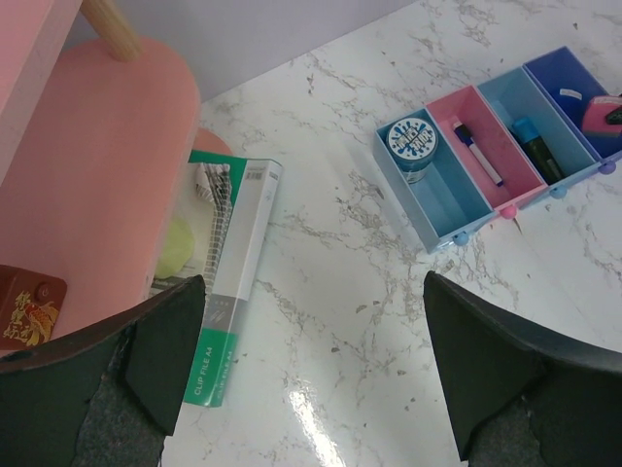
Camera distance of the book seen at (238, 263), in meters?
0.475 meters.
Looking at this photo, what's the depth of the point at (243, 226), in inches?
19.3 inches.
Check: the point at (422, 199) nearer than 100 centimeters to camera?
Yes.
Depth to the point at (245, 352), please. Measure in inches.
19.0 inches.
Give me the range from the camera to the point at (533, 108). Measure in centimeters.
51.3 centimeters.
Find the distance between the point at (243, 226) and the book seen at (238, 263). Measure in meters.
0.049 meters.
